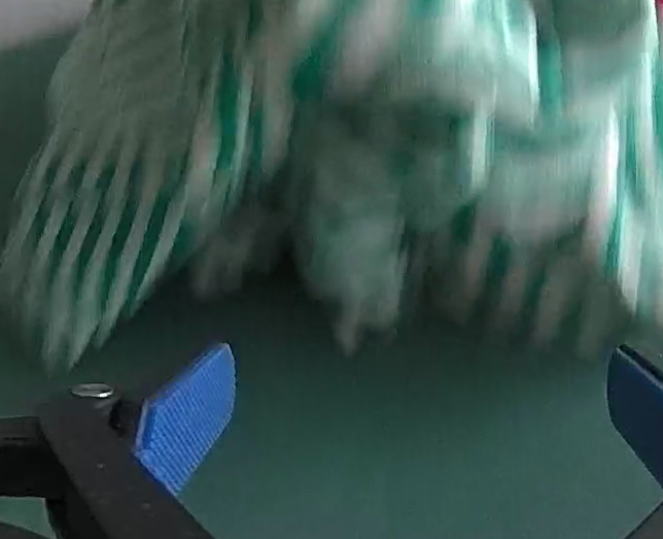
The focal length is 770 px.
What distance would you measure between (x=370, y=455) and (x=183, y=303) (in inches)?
4.41

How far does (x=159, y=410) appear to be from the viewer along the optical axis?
101 mm

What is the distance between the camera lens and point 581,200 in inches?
9.72

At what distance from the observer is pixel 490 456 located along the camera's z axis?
26.7cm

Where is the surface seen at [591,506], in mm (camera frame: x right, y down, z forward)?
(87, 84, 247)

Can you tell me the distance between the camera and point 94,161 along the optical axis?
0.283m

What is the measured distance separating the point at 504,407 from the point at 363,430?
0.053 meters

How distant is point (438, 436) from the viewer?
277mm

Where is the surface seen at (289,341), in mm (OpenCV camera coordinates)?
(-17, 30, 315)

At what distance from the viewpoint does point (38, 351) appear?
33.3 cm

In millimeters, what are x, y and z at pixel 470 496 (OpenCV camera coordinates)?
(47, 81, 259)

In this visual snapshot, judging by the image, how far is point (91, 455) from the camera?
0.084 m

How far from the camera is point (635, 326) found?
0.273m

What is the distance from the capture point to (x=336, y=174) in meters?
0.250
